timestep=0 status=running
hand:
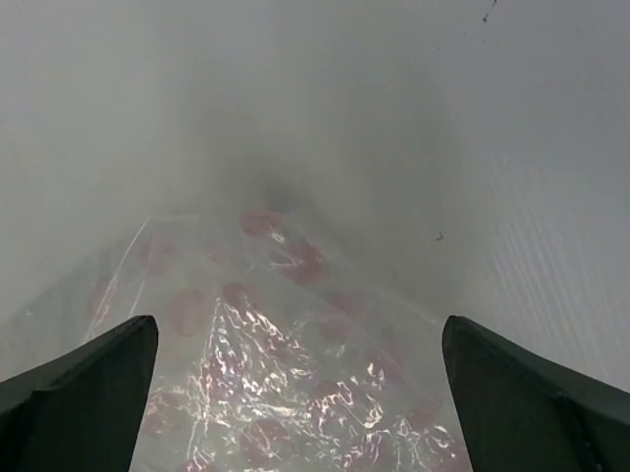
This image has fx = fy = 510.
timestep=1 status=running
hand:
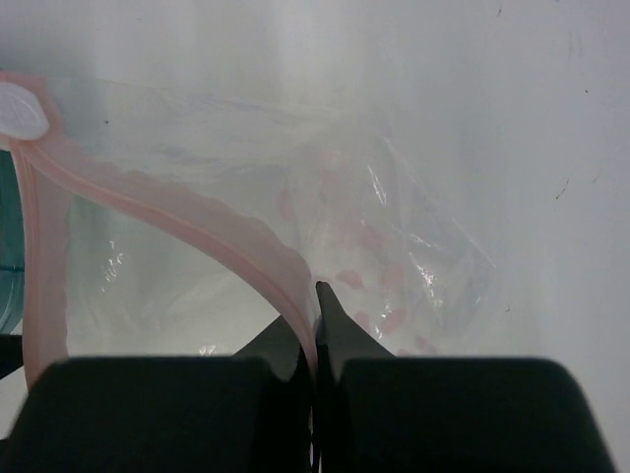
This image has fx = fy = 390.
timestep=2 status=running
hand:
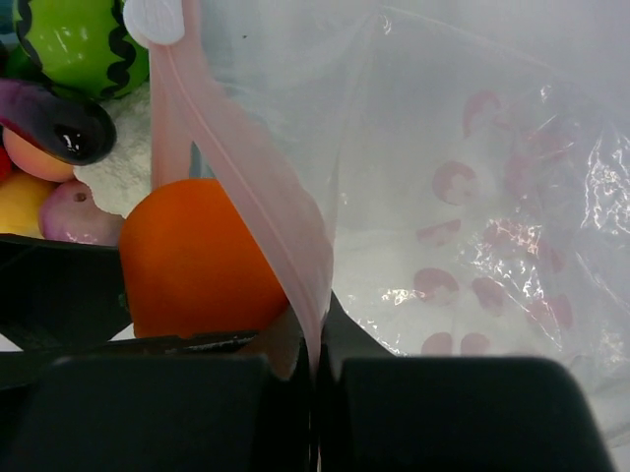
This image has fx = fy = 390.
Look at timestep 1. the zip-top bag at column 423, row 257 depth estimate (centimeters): 36.4
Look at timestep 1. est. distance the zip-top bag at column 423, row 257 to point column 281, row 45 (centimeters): 23.8
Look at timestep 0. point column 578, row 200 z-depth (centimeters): 28.0
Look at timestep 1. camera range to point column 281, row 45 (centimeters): 35.7
